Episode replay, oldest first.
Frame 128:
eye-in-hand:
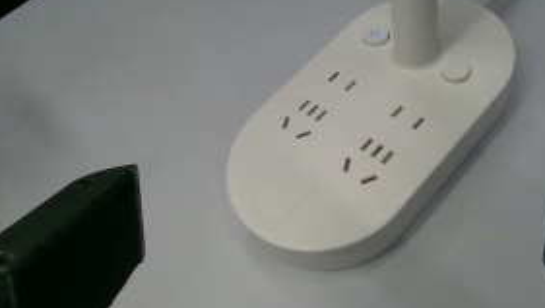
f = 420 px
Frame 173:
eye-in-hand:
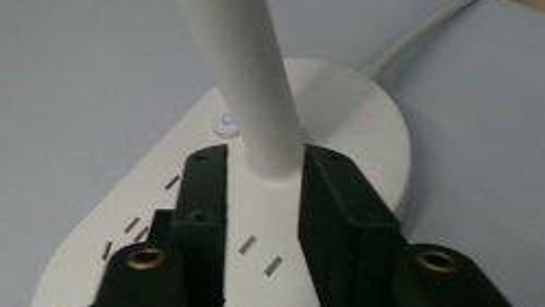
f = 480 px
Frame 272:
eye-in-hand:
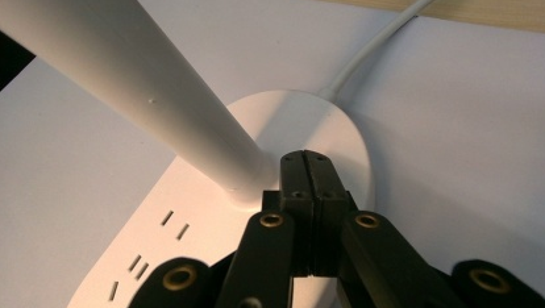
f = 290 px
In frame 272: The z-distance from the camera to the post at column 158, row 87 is 7 cm.
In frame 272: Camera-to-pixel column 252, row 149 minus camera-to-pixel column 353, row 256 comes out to 4 cm.
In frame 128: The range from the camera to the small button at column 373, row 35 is 24 cm.
